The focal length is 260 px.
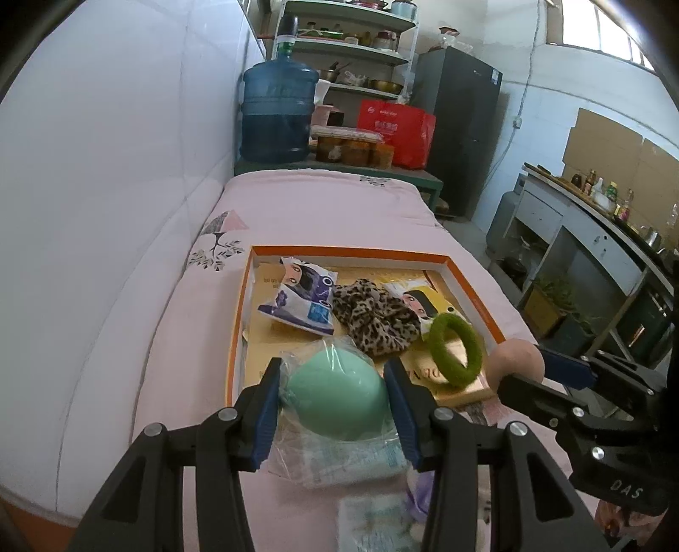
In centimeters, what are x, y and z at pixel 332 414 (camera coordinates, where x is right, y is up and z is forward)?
(-0.1, -4.6, 9.4)

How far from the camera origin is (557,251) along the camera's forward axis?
95.0 cm

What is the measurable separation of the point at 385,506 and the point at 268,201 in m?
0.56

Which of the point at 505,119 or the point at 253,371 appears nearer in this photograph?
the point at 253,371

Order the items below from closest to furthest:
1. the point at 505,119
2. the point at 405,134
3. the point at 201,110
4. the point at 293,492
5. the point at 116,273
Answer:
the point at 293,492, the point at 116,273, the point at 201,110, the point at 405,134, the point at 505,119

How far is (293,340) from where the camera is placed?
25.9 cm

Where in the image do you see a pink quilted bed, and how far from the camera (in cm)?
(322,212), 51.4 cm

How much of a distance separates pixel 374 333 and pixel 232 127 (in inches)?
30.92

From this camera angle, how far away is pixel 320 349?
0.354 feet

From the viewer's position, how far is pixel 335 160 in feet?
2.86

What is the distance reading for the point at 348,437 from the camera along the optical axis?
0.317ft

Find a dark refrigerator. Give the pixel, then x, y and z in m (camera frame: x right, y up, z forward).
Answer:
[463,123], at (0.988, 1.346, 1.526)

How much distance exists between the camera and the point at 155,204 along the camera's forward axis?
256 millimetres

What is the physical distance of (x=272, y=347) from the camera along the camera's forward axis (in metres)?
0.25

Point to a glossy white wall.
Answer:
[127,169]

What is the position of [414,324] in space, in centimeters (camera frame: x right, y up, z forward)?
(8.5, -3.1, 27.3)

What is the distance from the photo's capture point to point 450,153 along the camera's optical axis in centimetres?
170.1

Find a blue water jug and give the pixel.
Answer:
[276,110]

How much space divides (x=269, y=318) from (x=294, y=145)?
0.78 meters

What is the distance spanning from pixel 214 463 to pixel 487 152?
2.50m

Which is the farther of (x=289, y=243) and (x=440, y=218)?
(x=440, y=218)
